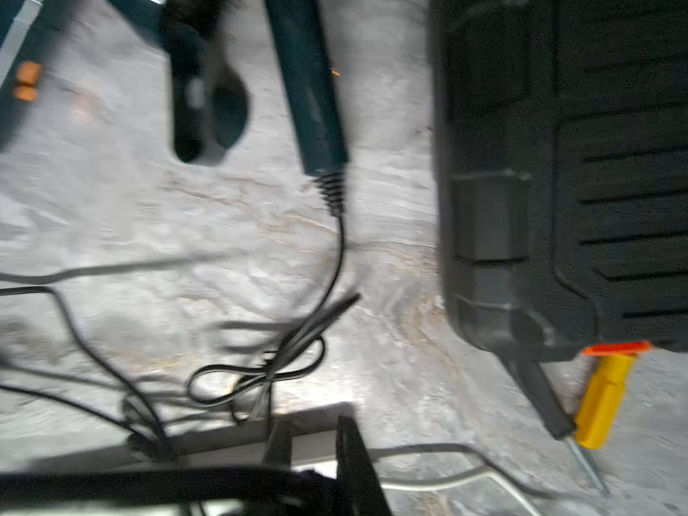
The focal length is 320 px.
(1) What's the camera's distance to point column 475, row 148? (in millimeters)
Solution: 151 millimeters
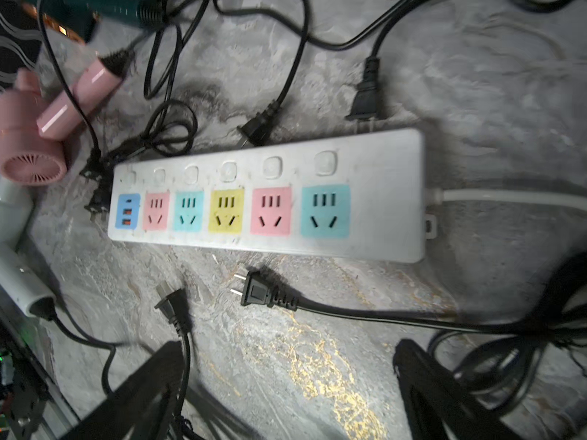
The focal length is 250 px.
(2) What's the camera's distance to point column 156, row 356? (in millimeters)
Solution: 83 millimeters
